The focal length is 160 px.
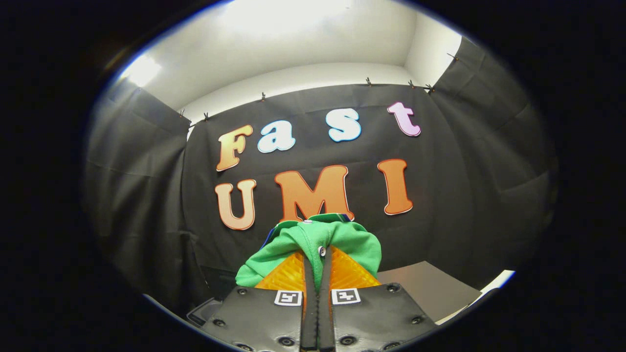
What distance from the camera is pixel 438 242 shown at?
42.8 centimetres

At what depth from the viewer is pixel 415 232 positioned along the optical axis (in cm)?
43.8

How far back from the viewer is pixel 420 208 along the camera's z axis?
1.501 feet

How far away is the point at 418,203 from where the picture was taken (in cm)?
46.1

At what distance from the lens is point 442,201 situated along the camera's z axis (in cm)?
45.1

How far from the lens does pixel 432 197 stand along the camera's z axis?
45.9cm

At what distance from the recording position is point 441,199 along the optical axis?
1.485 ft

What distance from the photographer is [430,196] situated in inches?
18.12
